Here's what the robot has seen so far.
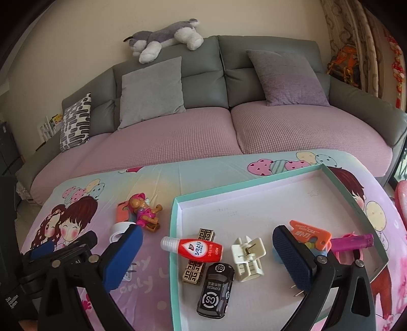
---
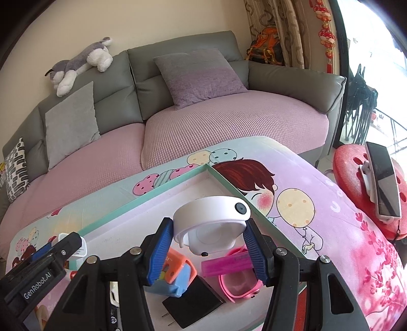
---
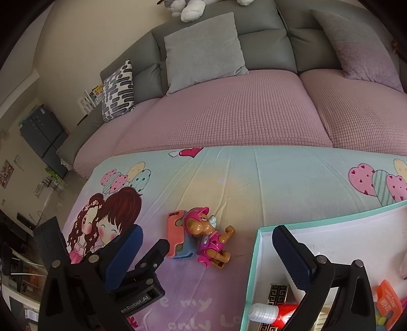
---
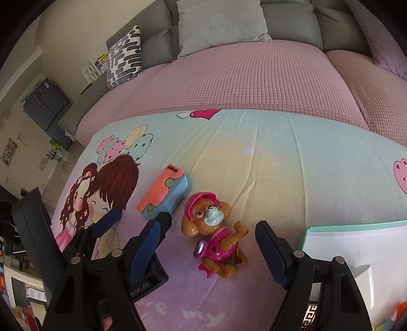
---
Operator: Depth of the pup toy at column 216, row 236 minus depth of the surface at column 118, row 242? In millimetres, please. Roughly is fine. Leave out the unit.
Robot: -76
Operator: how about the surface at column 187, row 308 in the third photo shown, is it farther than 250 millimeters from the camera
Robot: No.
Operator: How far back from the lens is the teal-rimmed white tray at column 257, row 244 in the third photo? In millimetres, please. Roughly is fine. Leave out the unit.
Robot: 145
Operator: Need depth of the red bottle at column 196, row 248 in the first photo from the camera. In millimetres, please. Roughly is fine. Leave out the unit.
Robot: 169
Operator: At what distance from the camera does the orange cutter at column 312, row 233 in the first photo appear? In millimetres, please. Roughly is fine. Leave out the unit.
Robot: 146
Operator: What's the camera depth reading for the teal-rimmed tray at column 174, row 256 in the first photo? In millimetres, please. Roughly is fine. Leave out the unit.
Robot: 183
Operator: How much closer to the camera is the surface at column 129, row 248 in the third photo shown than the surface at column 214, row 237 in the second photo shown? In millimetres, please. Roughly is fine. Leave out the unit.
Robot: 36
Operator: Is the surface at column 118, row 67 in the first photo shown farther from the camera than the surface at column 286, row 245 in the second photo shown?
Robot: Yes.
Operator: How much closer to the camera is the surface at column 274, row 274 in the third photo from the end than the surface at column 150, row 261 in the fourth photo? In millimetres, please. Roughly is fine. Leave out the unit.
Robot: 28
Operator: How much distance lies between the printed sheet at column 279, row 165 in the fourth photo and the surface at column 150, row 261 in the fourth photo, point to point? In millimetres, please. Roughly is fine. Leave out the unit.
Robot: 145
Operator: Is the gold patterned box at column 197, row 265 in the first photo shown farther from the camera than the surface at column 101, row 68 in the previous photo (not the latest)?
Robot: No.
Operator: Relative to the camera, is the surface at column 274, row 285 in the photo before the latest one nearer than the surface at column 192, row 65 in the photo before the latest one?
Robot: Yes.
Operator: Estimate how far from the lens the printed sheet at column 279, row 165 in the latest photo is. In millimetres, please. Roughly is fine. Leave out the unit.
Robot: 149
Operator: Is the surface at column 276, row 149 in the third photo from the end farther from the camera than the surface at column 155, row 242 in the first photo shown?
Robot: Yes.
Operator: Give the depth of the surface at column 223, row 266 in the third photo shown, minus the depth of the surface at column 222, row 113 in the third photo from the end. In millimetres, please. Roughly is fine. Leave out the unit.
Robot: -349
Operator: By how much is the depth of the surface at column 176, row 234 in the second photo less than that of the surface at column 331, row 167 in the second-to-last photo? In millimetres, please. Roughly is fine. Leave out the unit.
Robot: 77
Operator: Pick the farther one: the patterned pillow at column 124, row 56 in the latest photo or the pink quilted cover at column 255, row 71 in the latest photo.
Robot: patterned pillow
